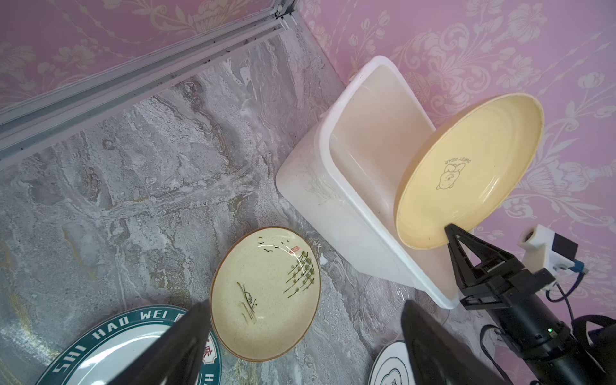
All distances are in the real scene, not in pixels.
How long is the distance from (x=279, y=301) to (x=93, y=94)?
0.390 m

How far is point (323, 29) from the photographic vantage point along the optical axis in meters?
0.514

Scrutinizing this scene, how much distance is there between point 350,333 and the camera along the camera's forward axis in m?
0.430

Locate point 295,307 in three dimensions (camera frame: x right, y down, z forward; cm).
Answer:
(-1.6, 18.7, 36.7)

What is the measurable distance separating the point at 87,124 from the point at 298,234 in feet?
1.042

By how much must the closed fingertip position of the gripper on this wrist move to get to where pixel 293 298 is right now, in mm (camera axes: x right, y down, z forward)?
(-20, 123, 276)

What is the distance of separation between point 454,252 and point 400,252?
96 millimetres

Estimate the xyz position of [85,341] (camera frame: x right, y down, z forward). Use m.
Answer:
(-0.235, 0.152, 0.231)

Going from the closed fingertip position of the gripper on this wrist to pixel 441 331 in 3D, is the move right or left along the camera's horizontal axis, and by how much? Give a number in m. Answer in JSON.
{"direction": "right", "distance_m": 0.046}

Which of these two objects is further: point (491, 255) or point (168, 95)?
point (168, 95)

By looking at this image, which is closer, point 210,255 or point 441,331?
point 441,331

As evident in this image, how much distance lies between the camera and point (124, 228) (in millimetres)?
275

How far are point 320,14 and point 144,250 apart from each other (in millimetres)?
557

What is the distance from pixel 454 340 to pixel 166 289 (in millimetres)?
329

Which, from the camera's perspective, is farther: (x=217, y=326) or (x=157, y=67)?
(x=157, y=67)

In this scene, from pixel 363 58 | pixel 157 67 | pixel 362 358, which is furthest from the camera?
pixel 363 58

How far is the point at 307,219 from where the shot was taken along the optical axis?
40.2 cm

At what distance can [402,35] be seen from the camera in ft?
1.403

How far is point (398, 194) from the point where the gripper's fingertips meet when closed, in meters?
0.204

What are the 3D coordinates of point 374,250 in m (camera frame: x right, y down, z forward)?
(0.104, 0.087, 0.329)

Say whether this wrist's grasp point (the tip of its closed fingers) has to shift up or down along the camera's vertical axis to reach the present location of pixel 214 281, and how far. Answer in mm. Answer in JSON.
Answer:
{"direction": "down", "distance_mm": 65}

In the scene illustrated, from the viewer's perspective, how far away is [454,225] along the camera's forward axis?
324mm

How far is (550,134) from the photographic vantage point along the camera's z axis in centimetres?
38.4

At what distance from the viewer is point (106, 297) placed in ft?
0.841

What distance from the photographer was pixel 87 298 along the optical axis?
0.248 metres

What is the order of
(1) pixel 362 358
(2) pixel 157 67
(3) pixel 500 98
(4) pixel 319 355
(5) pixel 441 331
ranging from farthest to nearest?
(1) pixel 362 358 → (4) pixel 319 355 → (2) pixel 157 67 → (3) pixel 500 98 → (5) pixel 441 331

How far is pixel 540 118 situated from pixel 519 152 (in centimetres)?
4.6
